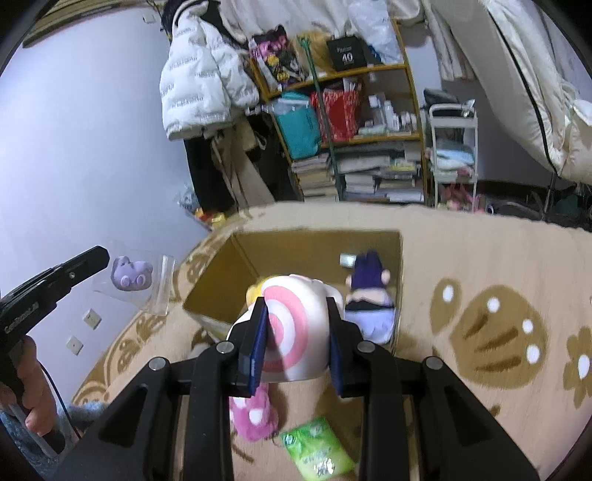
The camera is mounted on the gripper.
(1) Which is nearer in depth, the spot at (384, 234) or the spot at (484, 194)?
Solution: the spot at (384, 234)
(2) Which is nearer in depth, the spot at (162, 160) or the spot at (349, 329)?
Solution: the spot at (349, 329)
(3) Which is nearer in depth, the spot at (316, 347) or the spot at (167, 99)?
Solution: the spot at (316, 347)
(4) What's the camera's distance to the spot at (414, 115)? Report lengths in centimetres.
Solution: 81.5 cm
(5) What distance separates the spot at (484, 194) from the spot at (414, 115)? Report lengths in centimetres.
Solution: 63.6 cm
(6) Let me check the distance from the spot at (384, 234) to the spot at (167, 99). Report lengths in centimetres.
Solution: 95.4 cm
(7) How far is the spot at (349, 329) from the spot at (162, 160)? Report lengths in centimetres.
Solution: 135.4 cm
